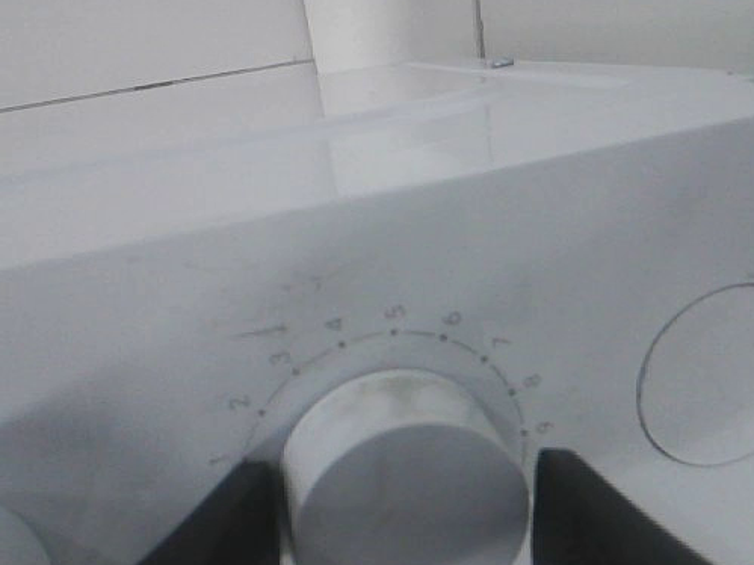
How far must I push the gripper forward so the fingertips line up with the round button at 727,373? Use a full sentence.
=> Looking down the gripper's axis, the fingertips are behind the round button at 727,373 by 1.9 cm.
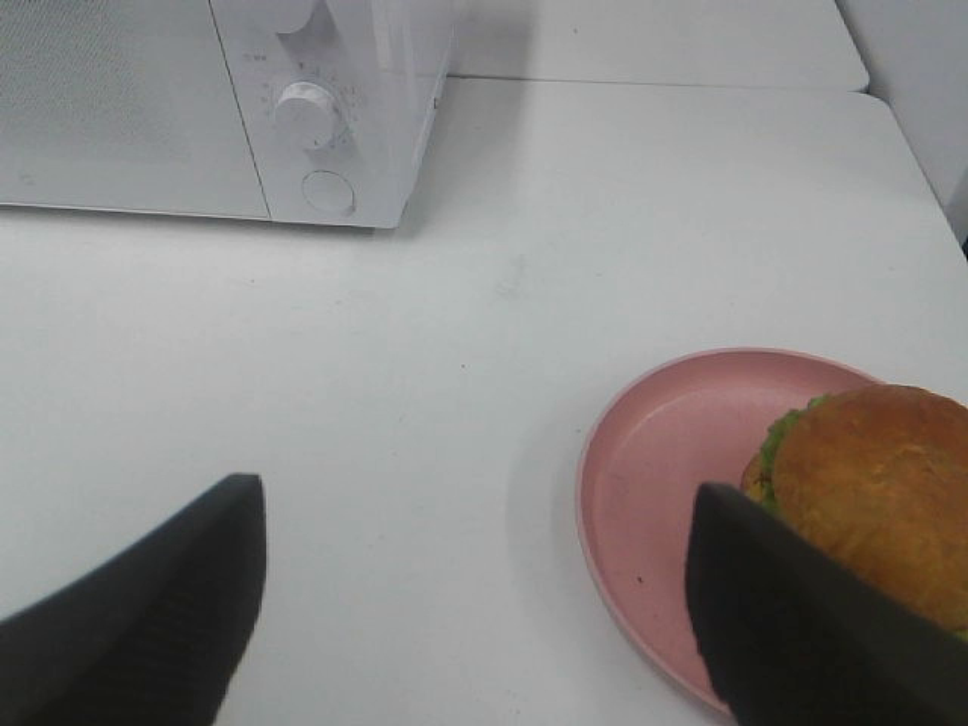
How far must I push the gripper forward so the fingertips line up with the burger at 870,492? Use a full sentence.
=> Looking down the gripper's axis, the fingertips are behind the burger at 870,492 by 15.2 cm.
